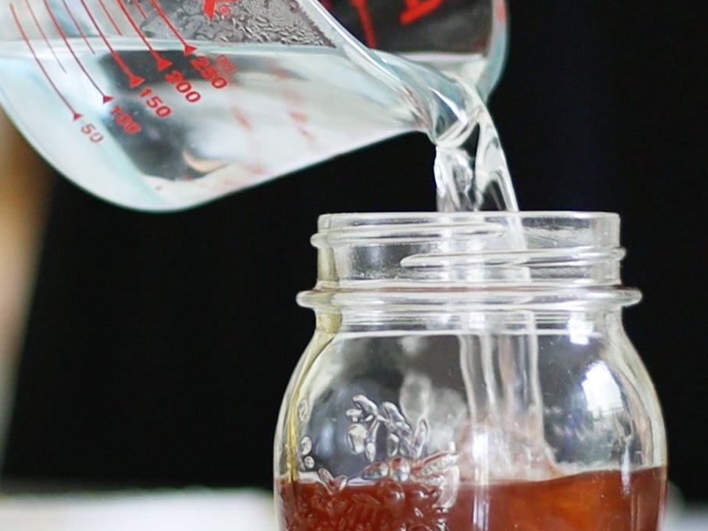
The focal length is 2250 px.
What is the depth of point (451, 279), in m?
0.431
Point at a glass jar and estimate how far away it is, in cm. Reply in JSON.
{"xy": [468, 432], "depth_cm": 42.4}
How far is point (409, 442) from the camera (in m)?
0.424
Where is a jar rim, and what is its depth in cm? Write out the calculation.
Pixel: (469, 257)
Endpoints: (319, 260), (622, 257)
Size in pixels = √((622 − 319)² + (260 − 257)²) = 303 px
True size ≈ 5.8 cm
Distance = focal length × true size ÷ size in pixels = 2250 × 5.8 ÷ 303 = 43.1 cm
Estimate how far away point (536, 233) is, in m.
0.431
